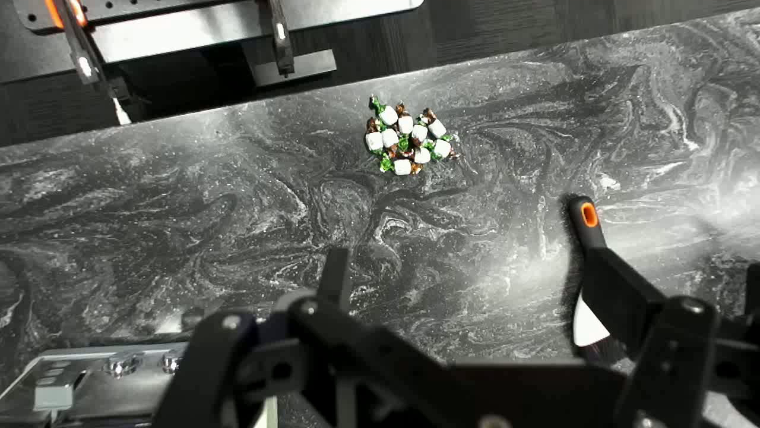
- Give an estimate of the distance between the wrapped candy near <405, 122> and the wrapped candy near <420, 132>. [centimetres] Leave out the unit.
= 2.5
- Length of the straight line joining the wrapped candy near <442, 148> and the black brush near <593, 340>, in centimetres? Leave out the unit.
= 42.5
